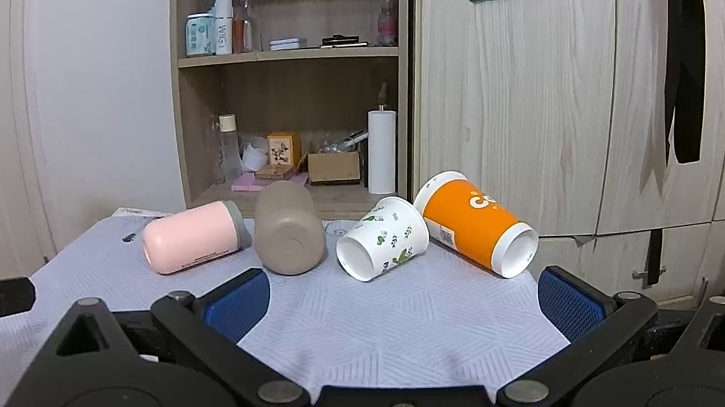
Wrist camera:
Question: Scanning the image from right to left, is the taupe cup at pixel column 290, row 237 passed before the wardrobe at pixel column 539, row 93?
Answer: no

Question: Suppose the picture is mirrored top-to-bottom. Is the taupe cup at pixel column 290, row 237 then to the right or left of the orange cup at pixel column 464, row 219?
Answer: left

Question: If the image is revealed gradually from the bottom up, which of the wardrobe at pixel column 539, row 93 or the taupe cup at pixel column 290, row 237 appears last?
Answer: the wardrobe

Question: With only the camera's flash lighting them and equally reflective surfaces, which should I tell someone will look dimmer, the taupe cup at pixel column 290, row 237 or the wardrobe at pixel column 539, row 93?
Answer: the wardrobe

